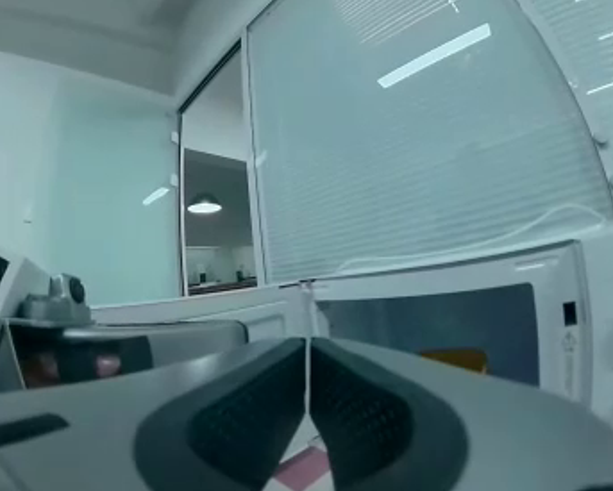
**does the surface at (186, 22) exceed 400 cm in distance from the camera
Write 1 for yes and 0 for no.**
0

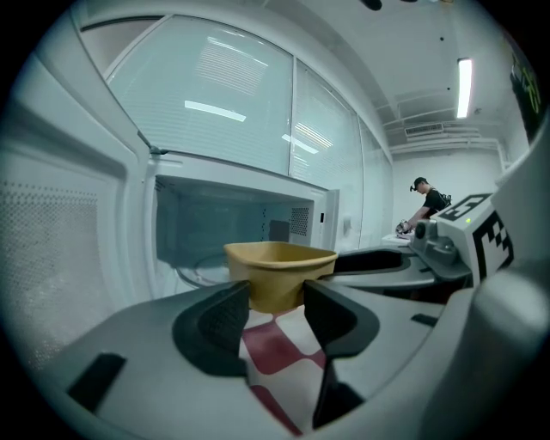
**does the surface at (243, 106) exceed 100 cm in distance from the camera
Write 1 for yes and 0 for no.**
0

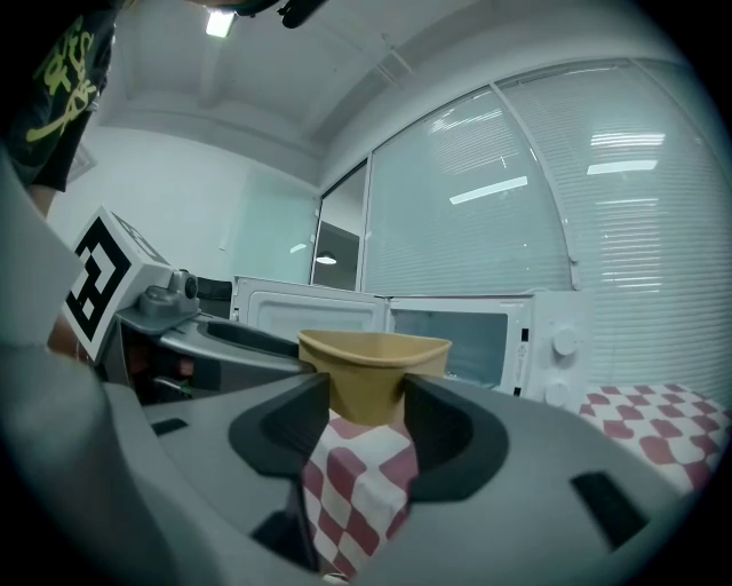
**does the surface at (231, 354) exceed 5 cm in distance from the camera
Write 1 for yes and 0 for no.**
1

